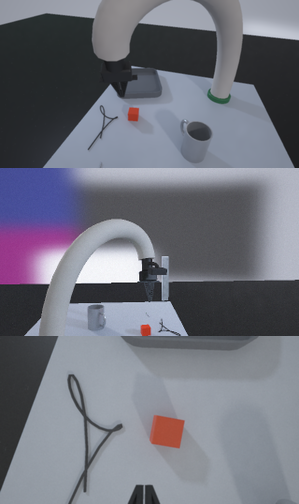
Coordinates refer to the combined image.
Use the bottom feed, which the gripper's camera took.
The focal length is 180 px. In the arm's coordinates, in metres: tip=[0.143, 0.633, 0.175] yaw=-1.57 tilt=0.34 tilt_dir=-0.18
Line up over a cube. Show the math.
Cube: at (166, 431)
Spot straight below the gripper: (138, 452)
Error right in the image ≈ 0.031 m
Error up in the image ≈ 0.030 m
Image right, in the arm's axes = (cos(yaw), sin(yaw)) = (cos(-1.57), sin(-1.57)) = (0.001, -1.000)
Image up, in the arm's axes = (-sin(yaw), cos(yaw)) = (1.000, 0.001)
Move = error right * image right + error up * image up = 0.031 * (0.001, -1.000) + 0.030 * (1.000, 0.001) = (0.030, -0.031) m
Goal = tip + move = (0.143, 0.633) + (0.030, -0.031) = (0.173, 0.602) m
Distance to move = sqrt(0.030^2 + (-0.031)^2) = 0.043 m
Lined up to begin with (within 0.02 m)? 0.043 >= 0.02, so no
